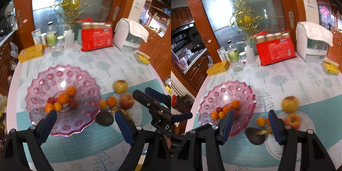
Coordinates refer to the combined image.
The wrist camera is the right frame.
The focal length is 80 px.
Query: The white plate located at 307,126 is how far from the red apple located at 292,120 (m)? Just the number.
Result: 0.096
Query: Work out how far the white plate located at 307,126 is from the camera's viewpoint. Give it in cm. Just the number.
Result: 24.1
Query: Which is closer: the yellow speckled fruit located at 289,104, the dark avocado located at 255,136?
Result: dark avocado
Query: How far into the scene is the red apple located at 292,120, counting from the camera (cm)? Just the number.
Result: 22.9
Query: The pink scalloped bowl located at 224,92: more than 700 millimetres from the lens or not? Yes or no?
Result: no
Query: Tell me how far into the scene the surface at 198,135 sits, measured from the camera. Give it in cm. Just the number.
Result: 5.4
